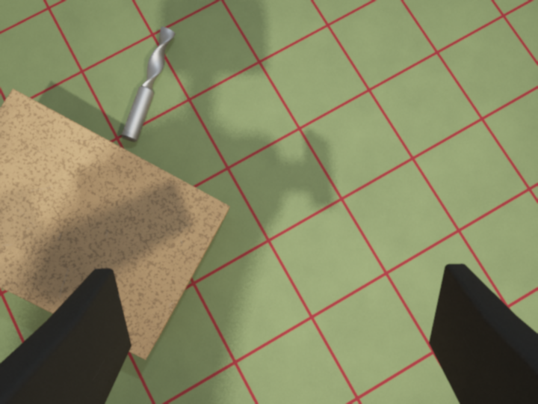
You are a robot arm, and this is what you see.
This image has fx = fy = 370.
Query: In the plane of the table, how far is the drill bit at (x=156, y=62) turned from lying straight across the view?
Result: about 73°
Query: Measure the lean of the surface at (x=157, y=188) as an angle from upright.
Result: about 82°
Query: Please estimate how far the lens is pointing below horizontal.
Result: about 82°
